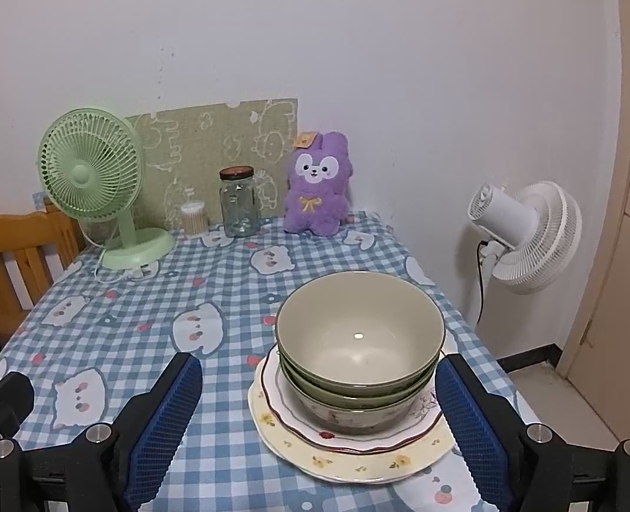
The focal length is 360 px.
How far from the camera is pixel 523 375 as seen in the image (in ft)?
4.142

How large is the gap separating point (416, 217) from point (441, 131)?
0.768 ft

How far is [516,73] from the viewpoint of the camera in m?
0.781

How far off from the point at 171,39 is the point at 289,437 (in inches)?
30.54

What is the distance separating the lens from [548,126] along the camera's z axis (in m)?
0.856

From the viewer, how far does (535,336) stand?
4.066ft

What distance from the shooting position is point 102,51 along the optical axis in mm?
618

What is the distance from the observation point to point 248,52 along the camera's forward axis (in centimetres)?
68.9

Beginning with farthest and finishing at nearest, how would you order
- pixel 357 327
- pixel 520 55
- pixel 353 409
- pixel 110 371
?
pixel 520 55 > pixel 110 371 > pixel 357 327 > pixel 353 409

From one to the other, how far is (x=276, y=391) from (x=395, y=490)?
140 millimetres

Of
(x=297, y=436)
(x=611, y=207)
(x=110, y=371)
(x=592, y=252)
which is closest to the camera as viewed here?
(x=297, y=436)

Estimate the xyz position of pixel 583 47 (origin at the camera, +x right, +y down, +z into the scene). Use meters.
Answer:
(0.825, -0.651, 0.753)

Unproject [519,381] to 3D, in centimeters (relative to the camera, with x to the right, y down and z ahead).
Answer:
(82.7, 50.4, 124.1)

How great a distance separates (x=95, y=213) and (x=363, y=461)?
0.602 m

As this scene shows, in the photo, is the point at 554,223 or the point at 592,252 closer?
the point at 554,223

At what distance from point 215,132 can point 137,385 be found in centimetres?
56.8

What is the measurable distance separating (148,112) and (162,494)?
734 mm

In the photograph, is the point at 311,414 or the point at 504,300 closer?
the point at 311,414

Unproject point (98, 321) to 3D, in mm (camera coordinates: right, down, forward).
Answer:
(-338, 100, 490)

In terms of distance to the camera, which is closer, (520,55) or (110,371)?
(110,371)

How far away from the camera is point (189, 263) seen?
66.4cm

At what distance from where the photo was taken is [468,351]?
0.414 metres

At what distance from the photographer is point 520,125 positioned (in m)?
0.844
